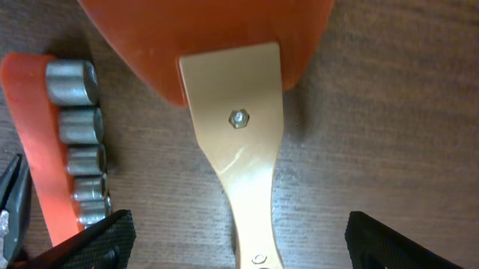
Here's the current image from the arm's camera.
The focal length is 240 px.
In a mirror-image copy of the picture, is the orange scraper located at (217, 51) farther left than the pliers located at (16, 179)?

Yes

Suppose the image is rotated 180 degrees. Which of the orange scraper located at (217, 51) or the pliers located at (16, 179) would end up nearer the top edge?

The pliers

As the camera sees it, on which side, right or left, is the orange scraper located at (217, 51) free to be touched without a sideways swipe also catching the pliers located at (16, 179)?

Right

